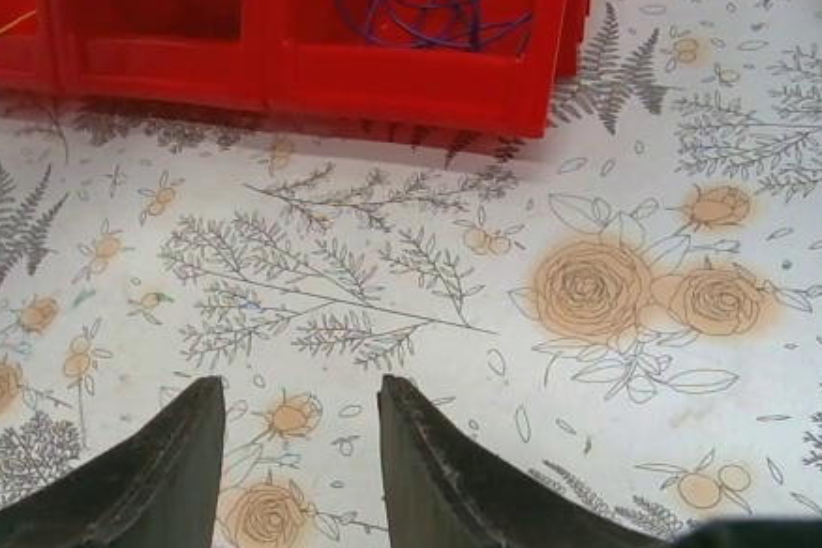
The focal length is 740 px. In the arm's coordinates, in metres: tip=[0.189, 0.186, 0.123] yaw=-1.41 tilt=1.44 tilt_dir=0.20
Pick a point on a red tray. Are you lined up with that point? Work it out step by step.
Red tray: at (258, 40)
Where the gripper would land if lowered vertically: (407, 536)
Gap right in the image ≈ -0.038 m
Gap up in the image ≈ 0.195 m
Image right, in the arm's axes = (cos(yaw), sin(yaw)) = (cos(-1.41), sin(-1.41)) = (0.160, -0.987)
Image up, in the arm's axes = (-sin(yaw), cos(yaw)) = (0.987, 0.160)
Move = gap right · image right + gap up · image up = -0.038 · (0.160, -0.987) + 0.195 · (0.987, 0.160) = (0.186, 0.069) m
Goal = tip + move = (0.189, 0.186) + (0.186, 0.069) = (0.375, 0.255) m
Distance to move = √(0.186² + 0.069²) = 0.198 m
Lined up (within 0.02 m)? 0.198 ≥ 0.02, so no
